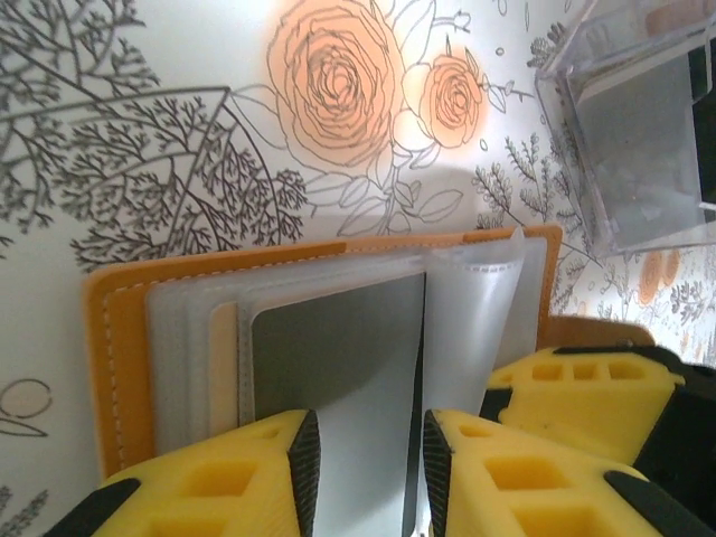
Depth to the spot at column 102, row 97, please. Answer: 7.4 cm
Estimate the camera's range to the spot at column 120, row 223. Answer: 8.0 cm
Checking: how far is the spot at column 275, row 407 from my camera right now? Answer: 9.0 cm
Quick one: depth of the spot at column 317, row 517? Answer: 10.7 cm
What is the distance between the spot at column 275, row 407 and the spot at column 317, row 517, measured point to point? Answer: 3.8 cm
